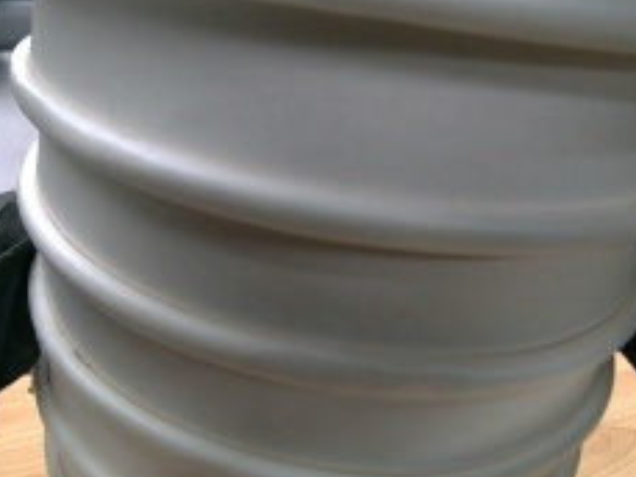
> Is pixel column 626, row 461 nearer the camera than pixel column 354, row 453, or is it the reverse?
pixel column 354, row 453
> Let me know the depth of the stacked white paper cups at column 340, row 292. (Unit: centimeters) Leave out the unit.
4.9
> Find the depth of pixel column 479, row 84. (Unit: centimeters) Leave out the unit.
4.3
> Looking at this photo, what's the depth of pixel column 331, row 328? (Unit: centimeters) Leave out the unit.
5.0
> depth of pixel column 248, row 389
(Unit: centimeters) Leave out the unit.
5.3
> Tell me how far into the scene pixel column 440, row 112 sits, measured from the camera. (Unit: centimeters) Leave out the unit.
4.4
